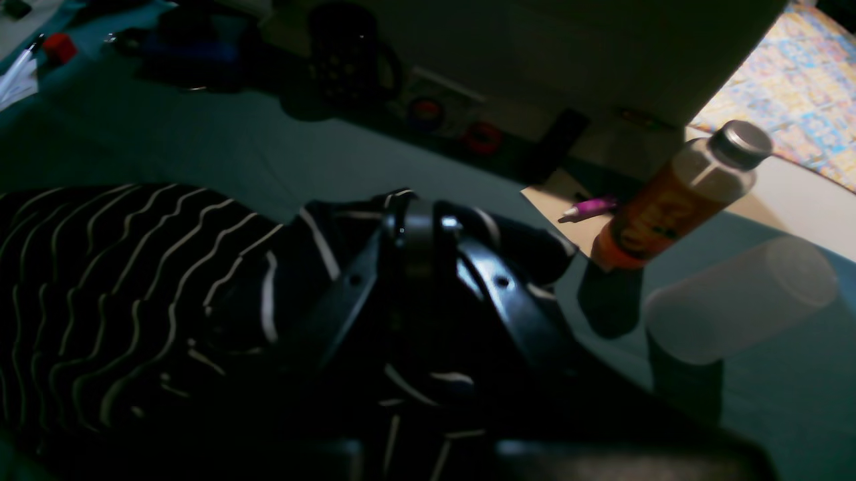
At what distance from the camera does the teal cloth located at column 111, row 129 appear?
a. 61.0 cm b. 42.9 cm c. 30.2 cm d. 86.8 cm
b. 42.9 cm
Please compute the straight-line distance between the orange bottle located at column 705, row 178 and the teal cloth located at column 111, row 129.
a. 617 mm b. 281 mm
a. 617 mm
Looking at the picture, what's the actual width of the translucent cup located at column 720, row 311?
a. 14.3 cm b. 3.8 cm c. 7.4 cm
c. 7.4 cm
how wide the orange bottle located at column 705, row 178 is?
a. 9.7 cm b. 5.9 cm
b. 5.9 cm
